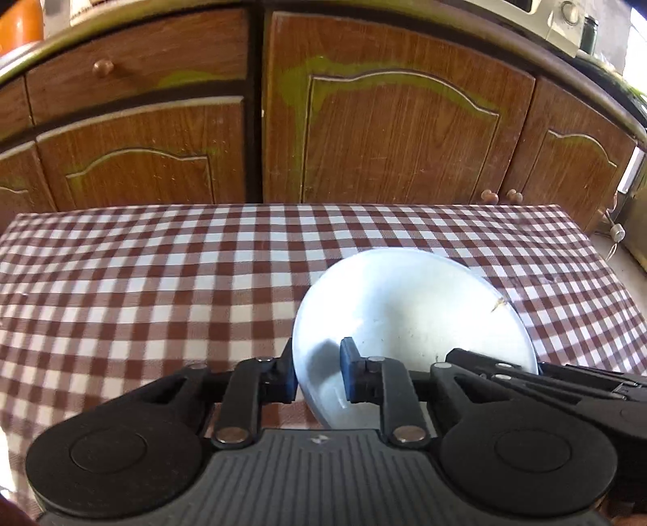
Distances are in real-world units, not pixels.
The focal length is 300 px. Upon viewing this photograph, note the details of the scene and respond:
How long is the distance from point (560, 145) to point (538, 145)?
0.056 meters

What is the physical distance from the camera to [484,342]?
154 mm

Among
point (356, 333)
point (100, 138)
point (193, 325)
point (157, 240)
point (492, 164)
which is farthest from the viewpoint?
point (492, 164)

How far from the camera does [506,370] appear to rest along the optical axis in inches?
4.52

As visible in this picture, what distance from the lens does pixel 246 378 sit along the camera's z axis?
0.087 meters

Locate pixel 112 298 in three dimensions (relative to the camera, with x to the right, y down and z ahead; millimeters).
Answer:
(-170, 20, 202)

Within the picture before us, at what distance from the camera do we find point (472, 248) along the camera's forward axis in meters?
0.289

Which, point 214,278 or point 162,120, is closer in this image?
point 214,278

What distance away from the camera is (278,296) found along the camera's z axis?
222mm

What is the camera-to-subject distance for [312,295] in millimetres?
145

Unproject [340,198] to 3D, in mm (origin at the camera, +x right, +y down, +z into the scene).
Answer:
(26, -107, 415)

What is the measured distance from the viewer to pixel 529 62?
0.846 feet

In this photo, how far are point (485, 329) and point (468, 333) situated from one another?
0.46 inches

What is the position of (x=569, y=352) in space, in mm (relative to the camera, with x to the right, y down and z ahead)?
(235, 74, 207)

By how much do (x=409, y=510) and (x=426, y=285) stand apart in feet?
0.496

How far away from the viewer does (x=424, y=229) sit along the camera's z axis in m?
0.306

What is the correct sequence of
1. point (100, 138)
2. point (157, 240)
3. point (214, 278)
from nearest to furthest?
point (214, 278), point (157, 240), point (100, 138)

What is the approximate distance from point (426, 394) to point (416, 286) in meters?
0.096

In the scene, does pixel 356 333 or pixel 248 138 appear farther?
pixel 248 138

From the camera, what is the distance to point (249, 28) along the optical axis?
0.822 ft

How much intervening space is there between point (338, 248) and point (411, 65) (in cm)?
24.4

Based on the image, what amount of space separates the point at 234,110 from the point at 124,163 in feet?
0.598

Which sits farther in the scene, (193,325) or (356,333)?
(193,325)
